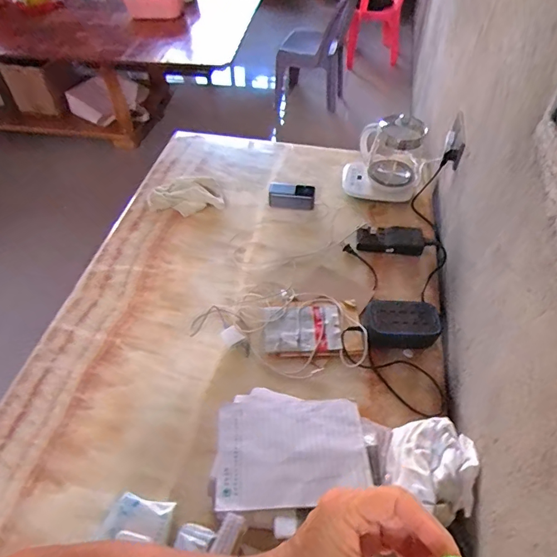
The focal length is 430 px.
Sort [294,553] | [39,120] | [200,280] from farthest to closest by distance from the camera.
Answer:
[39,120], [200,280], [294,553]

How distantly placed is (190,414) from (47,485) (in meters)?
0.271

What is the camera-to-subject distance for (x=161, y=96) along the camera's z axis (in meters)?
2.442

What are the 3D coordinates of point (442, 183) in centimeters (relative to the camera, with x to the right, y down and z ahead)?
(46.6, -27.0, 123.2)

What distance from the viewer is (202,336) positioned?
0.942 metres

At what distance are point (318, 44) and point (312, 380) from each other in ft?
6.056

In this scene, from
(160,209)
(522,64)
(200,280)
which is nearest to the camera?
(522,64)

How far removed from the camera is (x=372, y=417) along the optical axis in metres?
0.848

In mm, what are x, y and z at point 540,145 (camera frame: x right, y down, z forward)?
(390, -198, 645)

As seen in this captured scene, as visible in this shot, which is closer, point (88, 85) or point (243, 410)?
point (243, 410)

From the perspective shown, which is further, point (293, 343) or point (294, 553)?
point (293, 343)

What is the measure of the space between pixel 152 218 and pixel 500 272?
873mm

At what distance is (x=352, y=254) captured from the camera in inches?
42.98

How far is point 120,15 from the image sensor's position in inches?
81.62

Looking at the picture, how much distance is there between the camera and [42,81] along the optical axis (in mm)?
2008

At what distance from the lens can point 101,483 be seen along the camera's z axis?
77.7 centimetres

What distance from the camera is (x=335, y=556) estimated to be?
26.6cm

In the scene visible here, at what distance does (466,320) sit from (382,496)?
0.661 meters

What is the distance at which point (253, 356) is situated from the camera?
91.3 centimetres

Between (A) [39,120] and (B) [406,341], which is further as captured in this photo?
(A) [39,120]

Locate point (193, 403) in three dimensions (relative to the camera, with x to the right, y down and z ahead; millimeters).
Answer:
(-170, 251, 868)

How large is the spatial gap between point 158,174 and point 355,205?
23.88 inches

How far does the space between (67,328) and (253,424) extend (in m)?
0.487
